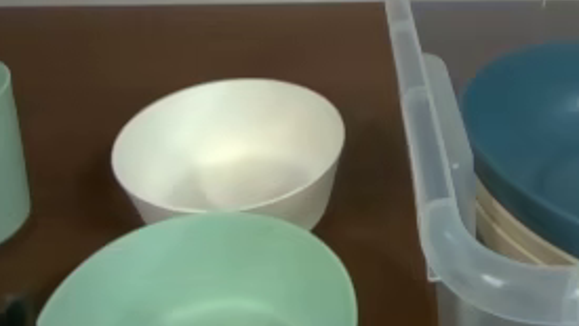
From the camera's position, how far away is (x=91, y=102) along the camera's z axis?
50.4 cm

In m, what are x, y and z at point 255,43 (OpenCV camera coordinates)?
(-0.026, -0.099, 0.563)

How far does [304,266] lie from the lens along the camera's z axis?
0.30 m

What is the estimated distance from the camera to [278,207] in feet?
1.05

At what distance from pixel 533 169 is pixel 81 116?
30.7 centimetres

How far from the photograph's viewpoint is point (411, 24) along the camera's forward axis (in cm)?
26.1

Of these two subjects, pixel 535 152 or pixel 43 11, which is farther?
pixel 43 11

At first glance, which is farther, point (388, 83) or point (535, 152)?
point (388, 83)

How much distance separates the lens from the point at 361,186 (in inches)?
15.63

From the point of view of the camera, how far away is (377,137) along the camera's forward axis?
435mm

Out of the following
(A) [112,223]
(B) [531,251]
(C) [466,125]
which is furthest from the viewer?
(A) [112,223]

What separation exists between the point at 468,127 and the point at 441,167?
0.13 m

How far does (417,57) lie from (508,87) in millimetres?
131

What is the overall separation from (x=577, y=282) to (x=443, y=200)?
3.9 centimetres

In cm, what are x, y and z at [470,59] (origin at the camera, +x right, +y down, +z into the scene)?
(11.0, -6.2, 40.2)

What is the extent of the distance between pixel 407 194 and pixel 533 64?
0.10 metres

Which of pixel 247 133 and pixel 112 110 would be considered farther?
pixel 112 110

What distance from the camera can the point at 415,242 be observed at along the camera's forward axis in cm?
35.5

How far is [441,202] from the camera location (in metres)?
0.17

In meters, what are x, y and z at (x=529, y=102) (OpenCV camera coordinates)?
(0.129, -0.032, 0.355)

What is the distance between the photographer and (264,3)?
24.84 inches

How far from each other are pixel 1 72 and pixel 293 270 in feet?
0.60

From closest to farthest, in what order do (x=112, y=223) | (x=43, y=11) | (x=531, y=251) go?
(x=531, y=251) → (x=112, y=223) → (x=43, y=11)
